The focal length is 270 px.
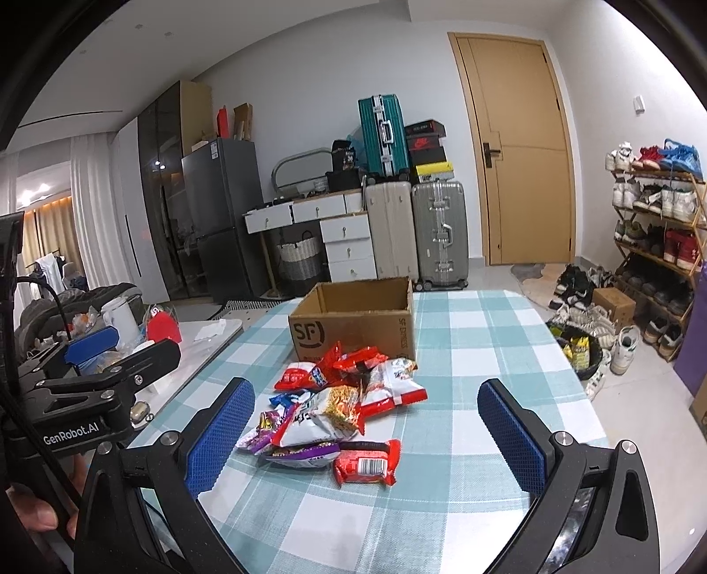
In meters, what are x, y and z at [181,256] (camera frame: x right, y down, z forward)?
(-1.822, -0.477, 2.232)

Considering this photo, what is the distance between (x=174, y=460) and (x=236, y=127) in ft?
9.15

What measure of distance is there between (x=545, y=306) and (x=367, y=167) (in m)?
1.46

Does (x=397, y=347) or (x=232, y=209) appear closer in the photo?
(x=397, y=347)

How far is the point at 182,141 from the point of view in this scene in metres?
1.68

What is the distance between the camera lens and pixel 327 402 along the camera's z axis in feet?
0.89

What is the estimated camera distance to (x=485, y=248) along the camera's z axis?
2145 mm

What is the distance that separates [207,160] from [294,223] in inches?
38.47

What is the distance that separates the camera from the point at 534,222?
1.95 m

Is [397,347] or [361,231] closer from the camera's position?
[397,347]

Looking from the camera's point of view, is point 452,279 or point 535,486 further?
point 452,279

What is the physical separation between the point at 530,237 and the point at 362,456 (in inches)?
94.34

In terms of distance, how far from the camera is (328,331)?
421 mm

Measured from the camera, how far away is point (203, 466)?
0.06 m

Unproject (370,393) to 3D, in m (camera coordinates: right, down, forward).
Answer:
(0.008, 0.112, 0.330)

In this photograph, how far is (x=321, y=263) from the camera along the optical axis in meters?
2.11

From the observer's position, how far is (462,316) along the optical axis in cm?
55.3

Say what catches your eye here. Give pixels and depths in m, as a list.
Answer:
- box (354, 327): 0.407 m
- red packet (367, 462): 0.249 m
